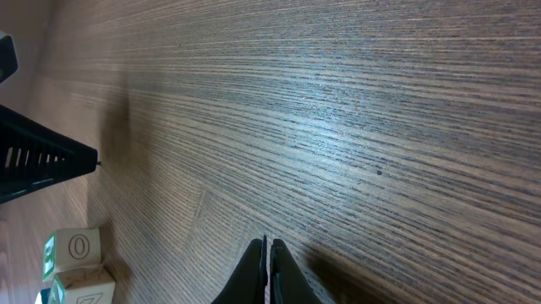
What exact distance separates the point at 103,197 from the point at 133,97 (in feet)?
0.283

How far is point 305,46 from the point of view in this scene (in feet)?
0.377

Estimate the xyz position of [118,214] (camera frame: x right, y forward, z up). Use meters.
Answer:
(-0.111, 0.204, -0.048)

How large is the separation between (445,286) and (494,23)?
0.240ft

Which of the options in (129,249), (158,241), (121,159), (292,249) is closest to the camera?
(292,249)

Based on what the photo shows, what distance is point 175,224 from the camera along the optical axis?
15.5 centimetres

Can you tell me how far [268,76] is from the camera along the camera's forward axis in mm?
126

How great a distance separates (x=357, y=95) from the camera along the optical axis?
9.7 cm

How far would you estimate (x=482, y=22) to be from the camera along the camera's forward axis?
76 mm

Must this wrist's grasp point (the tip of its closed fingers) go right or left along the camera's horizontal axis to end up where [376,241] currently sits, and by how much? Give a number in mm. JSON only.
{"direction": "right", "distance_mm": 34}

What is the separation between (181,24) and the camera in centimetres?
18.5

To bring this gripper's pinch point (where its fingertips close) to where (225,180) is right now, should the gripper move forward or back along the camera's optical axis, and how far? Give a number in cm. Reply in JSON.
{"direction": "forward", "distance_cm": 3.9}

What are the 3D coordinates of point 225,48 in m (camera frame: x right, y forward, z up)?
(-0.023, 0.150, 0.056)

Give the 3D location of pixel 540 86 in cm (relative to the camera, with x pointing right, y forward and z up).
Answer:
(6.7, 6.7, 1.6)

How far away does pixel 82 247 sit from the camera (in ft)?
0.673

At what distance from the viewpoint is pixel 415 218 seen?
0.080 metres

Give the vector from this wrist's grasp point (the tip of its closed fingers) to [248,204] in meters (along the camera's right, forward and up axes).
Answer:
(-0.008, 0.027, 0.011)

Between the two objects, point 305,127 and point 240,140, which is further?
point 240,140

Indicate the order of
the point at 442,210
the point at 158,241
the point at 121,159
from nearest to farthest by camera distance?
the point at 442,210 < the point at 158,241 < the point at 121,159

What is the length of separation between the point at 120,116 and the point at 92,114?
0.072 meters

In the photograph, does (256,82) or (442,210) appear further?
(256,82)

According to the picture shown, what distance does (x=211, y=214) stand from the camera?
137 mm

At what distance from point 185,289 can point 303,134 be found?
0.334 ft

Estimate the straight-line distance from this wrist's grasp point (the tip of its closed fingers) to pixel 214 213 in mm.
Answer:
49

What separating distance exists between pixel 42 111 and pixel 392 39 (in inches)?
21.11

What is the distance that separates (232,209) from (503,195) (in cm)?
9.8
